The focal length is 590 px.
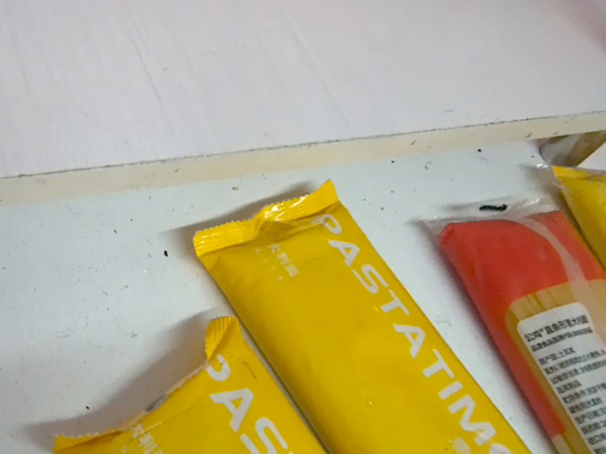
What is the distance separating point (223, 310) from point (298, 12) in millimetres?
145

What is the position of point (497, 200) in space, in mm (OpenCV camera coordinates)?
(109, -14, 410)

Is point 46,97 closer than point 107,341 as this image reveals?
Yes

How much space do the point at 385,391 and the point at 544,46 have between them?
0.749ft

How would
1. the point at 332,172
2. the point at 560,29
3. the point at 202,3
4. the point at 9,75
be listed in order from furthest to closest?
the point at 560,29 → the point at 332,172 → the point at 202,3 → the point at 9,75

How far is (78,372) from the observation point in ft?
0.734

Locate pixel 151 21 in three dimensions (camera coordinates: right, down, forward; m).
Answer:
(-0.068, -0.087, 0.260)

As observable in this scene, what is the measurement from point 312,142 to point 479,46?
144 millimetres

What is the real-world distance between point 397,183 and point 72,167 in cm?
22.3

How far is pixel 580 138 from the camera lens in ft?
1.482

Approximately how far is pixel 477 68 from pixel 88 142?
0.220 meters

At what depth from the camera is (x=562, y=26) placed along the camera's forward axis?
0.417 m

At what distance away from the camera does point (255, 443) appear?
21.5 cm

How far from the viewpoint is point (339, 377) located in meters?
0.253

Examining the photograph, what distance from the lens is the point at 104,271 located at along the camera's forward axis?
255 millimetres

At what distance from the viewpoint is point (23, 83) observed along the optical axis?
0.208m

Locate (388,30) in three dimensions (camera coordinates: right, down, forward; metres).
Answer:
(0.038, -0.095, 0.335)

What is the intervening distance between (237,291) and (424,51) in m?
0.158

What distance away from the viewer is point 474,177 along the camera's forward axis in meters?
0.414

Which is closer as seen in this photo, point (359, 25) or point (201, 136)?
point (201, 136)

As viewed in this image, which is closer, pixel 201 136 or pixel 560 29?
pixel 201 136

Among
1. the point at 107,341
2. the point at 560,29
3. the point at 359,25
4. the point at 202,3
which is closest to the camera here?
the point at 107,341

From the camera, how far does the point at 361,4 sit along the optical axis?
34.0cm
